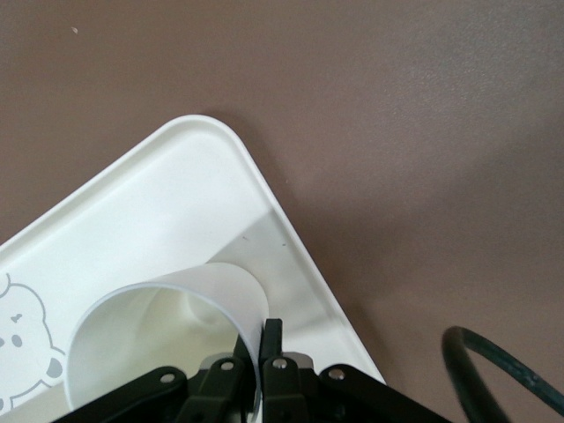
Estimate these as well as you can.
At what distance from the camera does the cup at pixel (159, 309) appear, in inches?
about 7 in
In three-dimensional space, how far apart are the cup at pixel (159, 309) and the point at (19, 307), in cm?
about 13 cm
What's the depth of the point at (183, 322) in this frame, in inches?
about 8 in
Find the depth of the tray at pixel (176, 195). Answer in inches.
about 8 in
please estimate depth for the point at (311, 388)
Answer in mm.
about 111 mm
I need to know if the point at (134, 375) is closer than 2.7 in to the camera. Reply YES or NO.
NO
